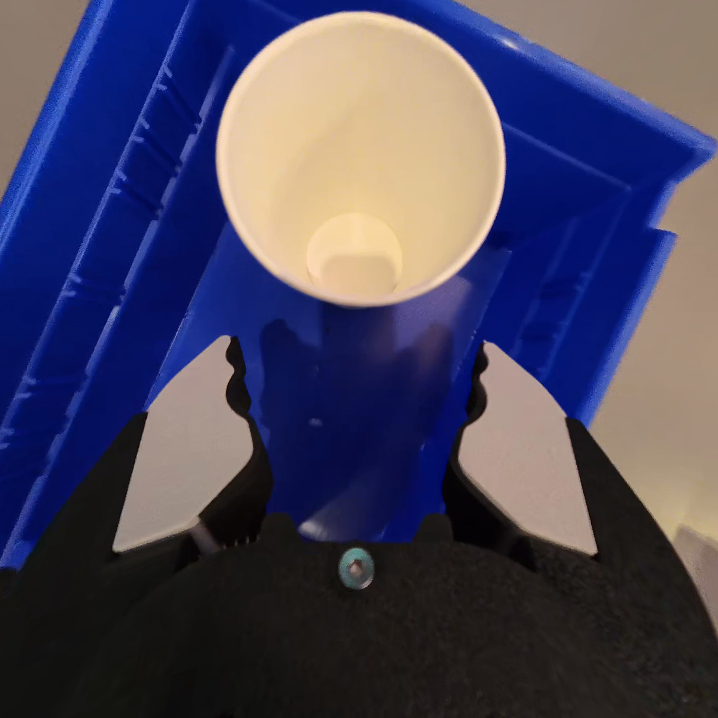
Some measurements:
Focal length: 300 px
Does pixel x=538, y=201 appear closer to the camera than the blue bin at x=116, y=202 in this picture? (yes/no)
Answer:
No.
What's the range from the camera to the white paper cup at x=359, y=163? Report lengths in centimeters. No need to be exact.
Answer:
Approximately 14 centimeters.
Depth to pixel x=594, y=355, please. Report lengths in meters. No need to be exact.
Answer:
Approximately 0.11 meters.
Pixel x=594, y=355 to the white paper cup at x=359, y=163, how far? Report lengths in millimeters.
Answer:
Approximately 128 millimeters.
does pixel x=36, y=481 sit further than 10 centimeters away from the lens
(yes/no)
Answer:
Yes.
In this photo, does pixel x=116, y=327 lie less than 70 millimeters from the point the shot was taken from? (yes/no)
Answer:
No.
